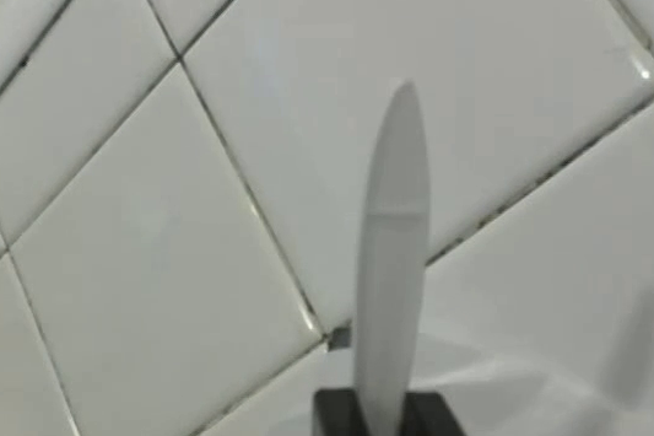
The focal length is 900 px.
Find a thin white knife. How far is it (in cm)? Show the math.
Location: (392, 264)
Opposite edges: (357, 279), (422, 286)
Size in the image = √((422 − 357)² + (286 − 279)²) = 65 px
Actual size ≈ 1.2 cm
Depth = focal length × actual size / size in the image = 900 × 1.2 / 65 = 16.6 cm
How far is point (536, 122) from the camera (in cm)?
23.0
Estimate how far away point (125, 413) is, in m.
0.326
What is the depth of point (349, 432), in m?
0.148
